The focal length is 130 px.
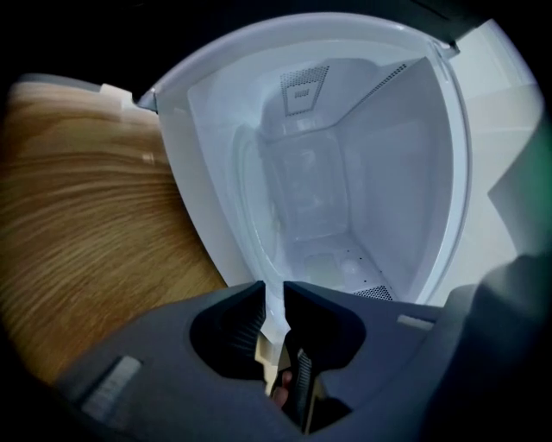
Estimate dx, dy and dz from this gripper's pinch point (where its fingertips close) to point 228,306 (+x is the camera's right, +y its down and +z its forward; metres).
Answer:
(-0.033, -0.006, -0.051)

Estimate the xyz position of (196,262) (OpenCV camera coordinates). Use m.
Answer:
(-0.061, 0.034, 0.087)

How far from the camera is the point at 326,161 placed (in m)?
0.26

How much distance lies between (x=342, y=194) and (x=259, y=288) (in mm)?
270

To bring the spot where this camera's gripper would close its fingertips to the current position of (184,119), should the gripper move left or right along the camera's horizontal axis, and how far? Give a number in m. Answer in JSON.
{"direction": "left", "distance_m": 0.058}

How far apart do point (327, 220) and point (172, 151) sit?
0.30m

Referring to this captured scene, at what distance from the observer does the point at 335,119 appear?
0.20m

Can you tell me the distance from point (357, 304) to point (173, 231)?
0.12m

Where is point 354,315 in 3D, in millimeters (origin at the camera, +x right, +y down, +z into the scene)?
(36, 45, 46)

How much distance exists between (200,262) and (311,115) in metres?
0.27

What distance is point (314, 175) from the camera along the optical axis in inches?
10.63

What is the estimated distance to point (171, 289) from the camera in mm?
61

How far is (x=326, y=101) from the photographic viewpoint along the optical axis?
145 millimetres

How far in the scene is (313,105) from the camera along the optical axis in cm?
15.8

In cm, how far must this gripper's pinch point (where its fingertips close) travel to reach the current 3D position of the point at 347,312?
6.6

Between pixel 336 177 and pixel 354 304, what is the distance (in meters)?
0.27

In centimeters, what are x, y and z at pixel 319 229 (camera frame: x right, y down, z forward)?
(10.2, 2.6, 29.8)

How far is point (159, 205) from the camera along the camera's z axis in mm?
66

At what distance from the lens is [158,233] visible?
63 mm

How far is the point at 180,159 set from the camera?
0.193 ft

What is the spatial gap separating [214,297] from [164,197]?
7.2 centimetres
